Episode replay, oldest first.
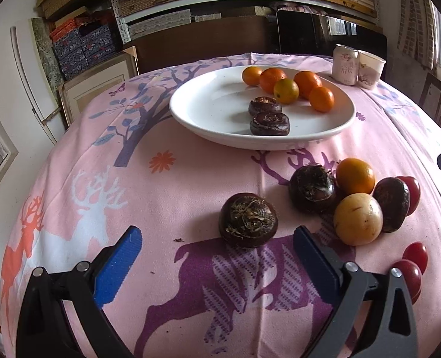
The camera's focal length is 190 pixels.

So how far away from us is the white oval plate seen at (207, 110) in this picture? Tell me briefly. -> Somewhere near 250 mm.
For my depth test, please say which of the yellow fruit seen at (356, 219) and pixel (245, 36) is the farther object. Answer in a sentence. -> Pixel (245, 36) is further away.
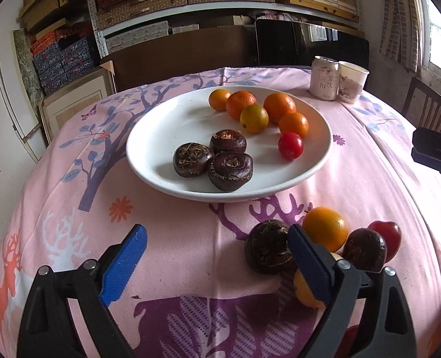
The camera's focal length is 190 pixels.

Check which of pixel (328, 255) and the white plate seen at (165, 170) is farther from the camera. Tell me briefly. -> Farther: the white plate seen at (165, 170)
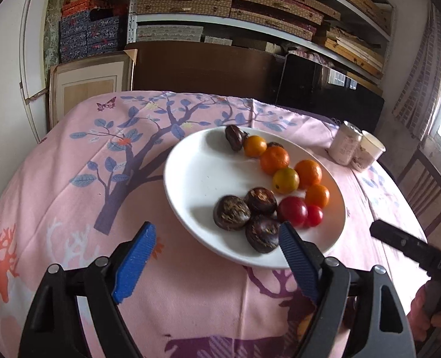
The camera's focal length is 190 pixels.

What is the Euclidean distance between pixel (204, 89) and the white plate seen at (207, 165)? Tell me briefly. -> Somewhere around 885 mm.
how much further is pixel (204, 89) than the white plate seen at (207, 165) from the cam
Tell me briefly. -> Just about 723 mm.
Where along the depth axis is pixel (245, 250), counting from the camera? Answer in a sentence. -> The camera is 177 mm from pixel (245, 250).
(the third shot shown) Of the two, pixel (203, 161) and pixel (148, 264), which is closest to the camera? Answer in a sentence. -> Pixel (148, 264) is the nearer one.
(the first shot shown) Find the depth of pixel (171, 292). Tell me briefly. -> 111 mm from the camera.
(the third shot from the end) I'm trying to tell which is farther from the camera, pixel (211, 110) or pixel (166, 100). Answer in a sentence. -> Pixel (166, 100) is the more distant one.
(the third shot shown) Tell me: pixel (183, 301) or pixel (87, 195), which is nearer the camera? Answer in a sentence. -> Pixel (183, 301) is nearer the lens.
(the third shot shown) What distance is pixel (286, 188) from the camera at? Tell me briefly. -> About 241 mm.
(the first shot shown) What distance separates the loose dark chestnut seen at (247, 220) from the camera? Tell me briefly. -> About 117 mm.
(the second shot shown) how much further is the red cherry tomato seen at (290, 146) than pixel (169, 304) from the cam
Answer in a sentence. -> It's 71 mm deeper.
